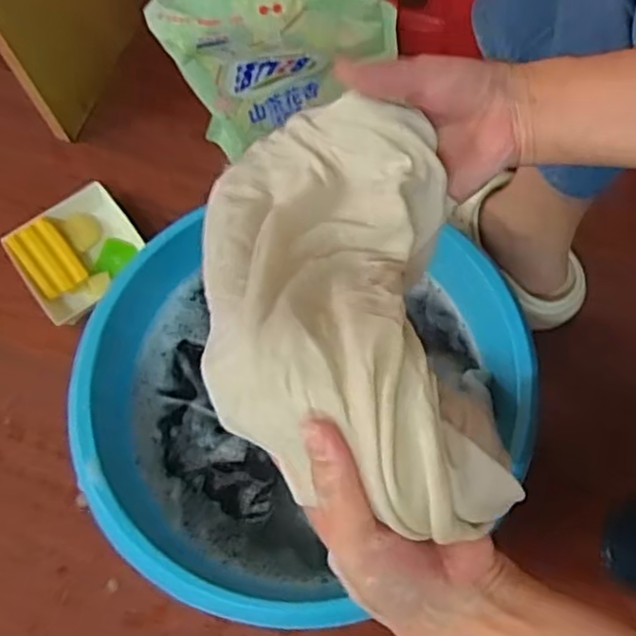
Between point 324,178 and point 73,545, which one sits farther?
point 73,545

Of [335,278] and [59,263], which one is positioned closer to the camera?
[335,278]

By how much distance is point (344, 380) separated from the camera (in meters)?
0.27

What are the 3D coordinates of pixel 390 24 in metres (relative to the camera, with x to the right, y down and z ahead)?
(0.062, -0.252, 0.566)

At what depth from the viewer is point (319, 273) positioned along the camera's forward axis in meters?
0.32

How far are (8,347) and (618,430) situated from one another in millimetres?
659

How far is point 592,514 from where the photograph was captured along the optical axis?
0.68 m

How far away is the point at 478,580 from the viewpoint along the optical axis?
0.29 meters

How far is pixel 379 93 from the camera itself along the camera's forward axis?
0.35m

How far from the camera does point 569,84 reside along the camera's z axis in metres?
0.36

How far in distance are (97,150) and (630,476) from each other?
0.69m

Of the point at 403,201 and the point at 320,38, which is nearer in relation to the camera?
the point at 403,201

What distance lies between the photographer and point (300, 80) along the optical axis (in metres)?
0.66

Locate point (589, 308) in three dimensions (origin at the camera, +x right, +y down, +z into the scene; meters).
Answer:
(0.304, -0.011, 0.737)

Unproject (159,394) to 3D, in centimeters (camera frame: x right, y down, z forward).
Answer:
(-14.2, 6.9, 60.2)

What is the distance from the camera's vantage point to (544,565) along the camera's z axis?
65.9 centimetres

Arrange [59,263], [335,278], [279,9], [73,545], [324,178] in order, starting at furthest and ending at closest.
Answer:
1. [59,263]
2. [73,545]
3. [279,9]
4. [324,178]
5. [335,278]

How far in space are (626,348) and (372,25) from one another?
437mm

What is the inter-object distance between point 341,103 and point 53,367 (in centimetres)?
48.7

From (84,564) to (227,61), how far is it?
49.2 cm

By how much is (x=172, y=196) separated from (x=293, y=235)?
46.9 cm

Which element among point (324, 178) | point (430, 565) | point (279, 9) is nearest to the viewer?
point (430, 565)

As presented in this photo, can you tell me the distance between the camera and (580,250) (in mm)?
734
